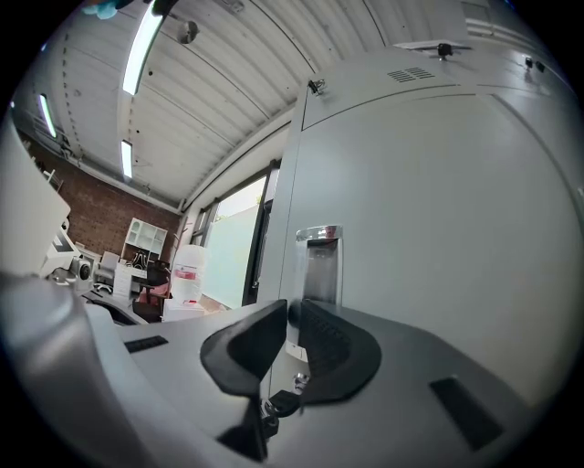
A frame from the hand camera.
Quick one: depth of pixel (357, 303), in cm? 9
Give the depth of pixel (186, 195) relative to the camera. Use cm. 310
I need to know which is nearer the camera, pixel (213, 153) or pixel (258, 357). pixel (258, 357)
Need depth of pixel (404, 149) from the camera. Use cm. 9
Which of the two, pixel (228, 162) or pixel (253, 239), is further from the camera? pixel (228, 162)
Calculate the distance from pixel (404, 149) to pixel (228, 162). Use cm. 228
